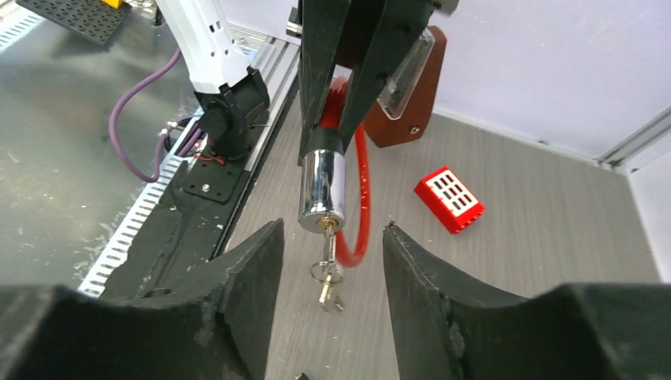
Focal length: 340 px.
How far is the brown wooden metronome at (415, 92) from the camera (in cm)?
55.4
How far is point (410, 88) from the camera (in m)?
0.538
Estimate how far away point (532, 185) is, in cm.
64.4
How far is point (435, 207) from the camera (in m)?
0.556
